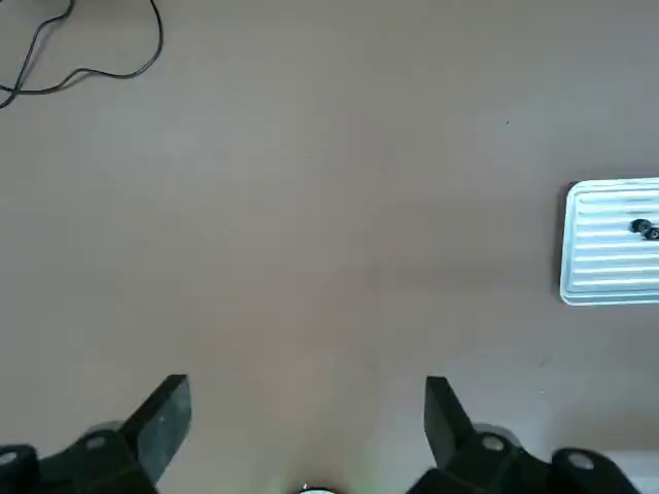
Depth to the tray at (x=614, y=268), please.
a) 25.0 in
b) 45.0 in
a
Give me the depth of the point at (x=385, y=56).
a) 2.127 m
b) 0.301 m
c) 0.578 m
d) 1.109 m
c
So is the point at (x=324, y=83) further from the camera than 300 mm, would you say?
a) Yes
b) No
a
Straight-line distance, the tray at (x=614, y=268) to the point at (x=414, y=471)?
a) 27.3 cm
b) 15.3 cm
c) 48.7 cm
c
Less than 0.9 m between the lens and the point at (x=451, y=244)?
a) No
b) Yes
b
